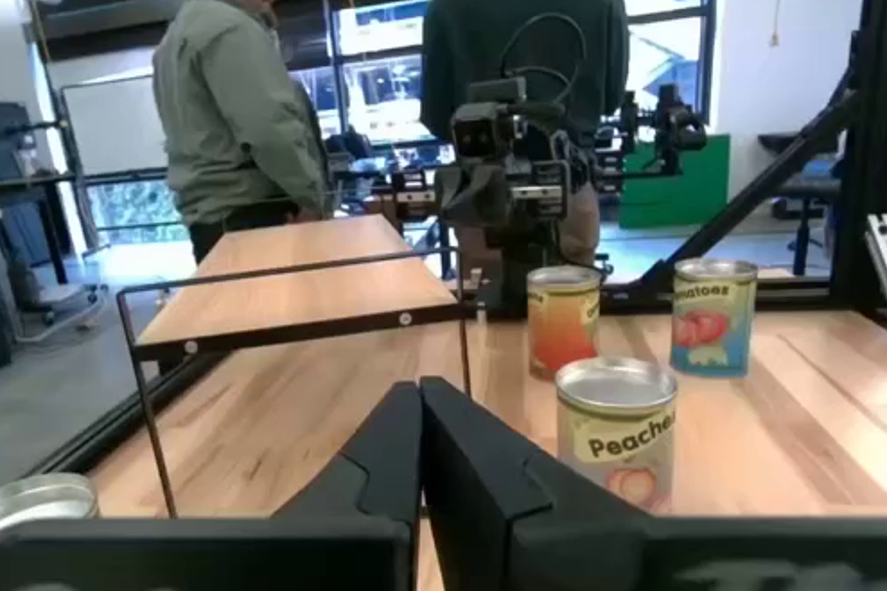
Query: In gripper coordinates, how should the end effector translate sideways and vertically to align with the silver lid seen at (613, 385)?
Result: right by 0.140 m / down by 0.110 m
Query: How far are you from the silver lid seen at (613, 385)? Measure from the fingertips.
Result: 0.278 m
